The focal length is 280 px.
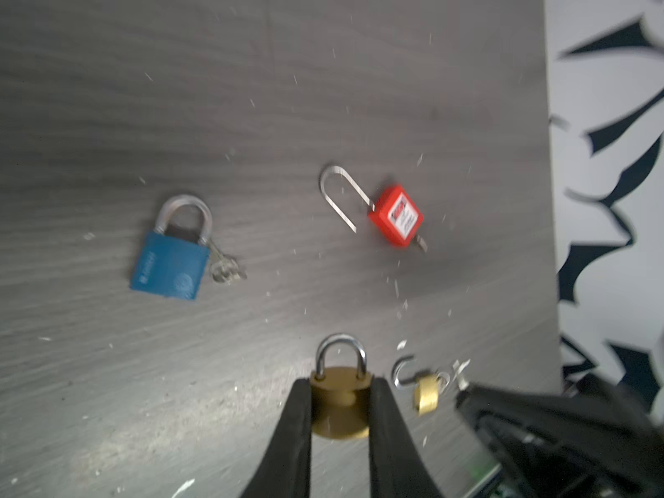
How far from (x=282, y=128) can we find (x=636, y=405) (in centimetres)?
28.9

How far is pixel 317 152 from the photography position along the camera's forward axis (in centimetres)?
24.5

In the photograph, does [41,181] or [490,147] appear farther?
[490,147]

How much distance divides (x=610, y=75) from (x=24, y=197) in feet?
2.411

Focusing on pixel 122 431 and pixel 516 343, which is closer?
pixel 122 431

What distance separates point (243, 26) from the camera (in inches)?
8.25

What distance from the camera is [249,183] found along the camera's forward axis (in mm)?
216

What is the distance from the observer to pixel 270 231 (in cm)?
22.6

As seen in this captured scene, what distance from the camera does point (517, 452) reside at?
166 mm

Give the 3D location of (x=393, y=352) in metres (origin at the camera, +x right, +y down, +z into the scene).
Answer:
(0.066, 0.102, 0.297)

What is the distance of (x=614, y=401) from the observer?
6.23 inches

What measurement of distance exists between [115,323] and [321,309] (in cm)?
14.6

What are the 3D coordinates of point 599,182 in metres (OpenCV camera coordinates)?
(0.468, -0.109, 0.473)

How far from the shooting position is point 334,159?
25.4 cm

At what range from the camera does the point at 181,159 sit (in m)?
0.192

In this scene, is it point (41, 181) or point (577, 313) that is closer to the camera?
point (41, 181)

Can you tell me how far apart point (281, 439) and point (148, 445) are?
0.591 feet

